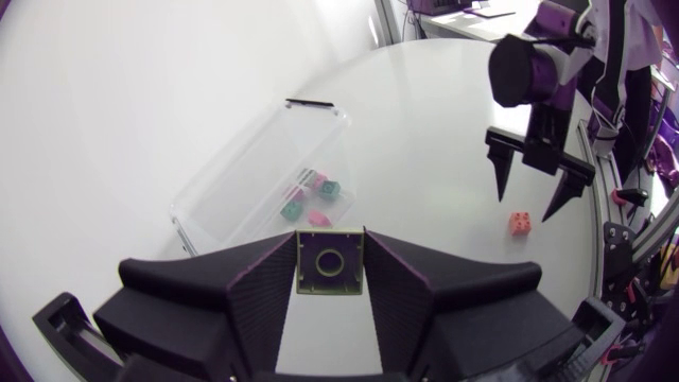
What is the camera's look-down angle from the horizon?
About 48 deg.

